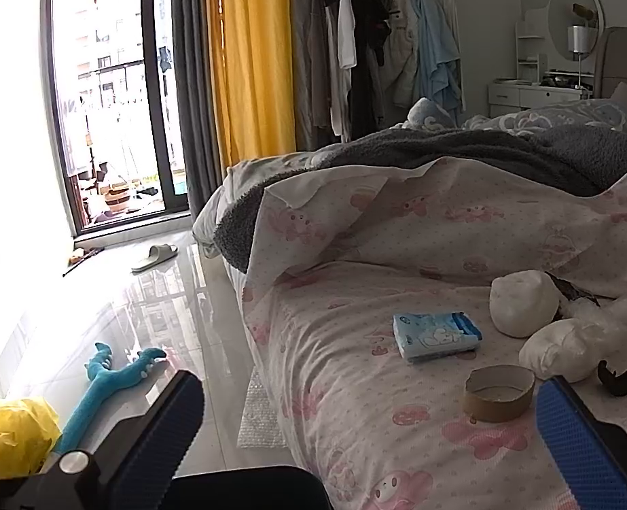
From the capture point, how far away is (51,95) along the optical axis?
1.859 metres

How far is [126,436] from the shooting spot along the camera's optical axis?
0.084 m

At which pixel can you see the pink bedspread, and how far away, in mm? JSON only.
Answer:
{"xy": [371, 407], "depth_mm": 320}

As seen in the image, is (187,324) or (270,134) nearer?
(187,324)

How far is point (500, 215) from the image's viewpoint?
0.475 m

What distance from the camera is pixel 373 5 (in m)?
1.763

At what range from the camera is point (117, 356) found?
117.9 cm

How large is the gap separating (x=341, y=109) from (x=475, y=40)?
1.172 meters

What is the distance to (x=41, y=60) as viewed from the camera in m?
1.747

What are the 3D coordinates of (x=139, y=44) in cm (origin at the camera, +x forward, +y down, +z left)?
(207.9, -121.4, 105.5)

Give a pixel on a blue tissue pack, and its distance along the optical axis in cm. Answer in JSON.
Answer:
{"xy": [435, 336], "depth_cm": 34.7}

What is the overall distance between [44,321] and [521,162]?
169.6 centimetres

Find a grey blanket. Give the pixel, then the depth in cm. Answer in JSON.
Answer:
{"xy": [473, 156], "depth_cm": 57.5}

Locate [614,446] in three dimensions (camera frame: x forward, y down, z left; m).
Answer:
(0.067, 0.043, -0.065)

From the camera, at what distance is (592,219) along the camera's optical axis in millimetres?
426

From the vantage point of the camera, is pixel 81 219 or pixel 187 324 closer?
pixel 187 324

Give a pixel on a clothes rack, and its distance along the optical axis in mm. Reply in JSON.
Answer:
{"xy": [384, 40], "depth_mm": 1918}

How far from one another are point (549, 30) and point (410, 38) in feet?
3.463

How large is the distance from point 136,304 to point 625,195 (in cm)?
154.1

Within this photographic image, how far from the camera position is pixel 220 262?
70.25 inches

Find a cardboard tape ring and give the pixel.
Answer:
(498, 392)

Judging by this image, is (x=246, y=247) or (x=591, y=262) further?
(x=246, y=247)

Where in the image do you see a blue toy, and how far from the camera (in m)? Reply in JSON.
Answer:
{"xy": [113, 387], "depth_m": 1.008}
